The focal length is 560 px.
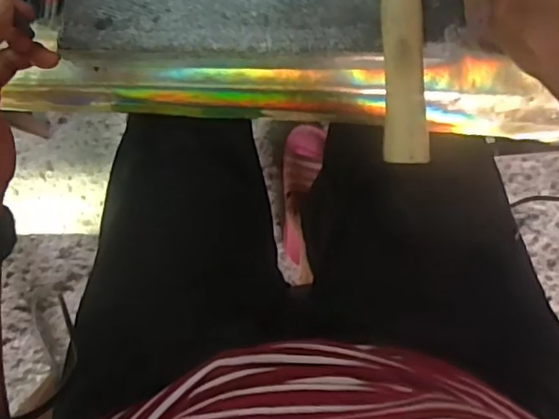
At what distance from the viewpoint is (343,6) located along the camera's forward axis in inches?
13.36

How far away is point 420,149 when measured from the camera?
0.338 metres

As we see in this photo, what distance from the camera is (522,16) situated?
1.215ft

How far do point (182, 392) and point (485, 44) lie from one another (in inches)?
12.18

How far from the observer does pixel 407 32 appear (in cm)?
33.3

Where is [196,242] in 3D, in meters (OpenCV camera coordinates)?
(-0.068, 0.024, 0.448)

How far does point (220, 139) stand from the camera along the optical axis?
17.87 inches

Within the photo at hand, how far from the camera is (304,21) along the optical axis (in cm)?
33.4

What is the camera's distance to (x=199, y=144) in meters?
0.453

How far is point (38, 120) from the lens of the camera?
2.756 ft

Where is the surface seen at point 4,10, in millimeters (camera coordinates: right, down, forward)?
(-135, -97, 245)

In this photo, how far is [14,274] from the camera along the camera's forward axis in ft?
2.832

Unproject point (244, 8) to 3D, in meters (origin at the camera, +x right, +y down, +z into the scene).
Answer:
(-0.021, -0.123, 0.328)
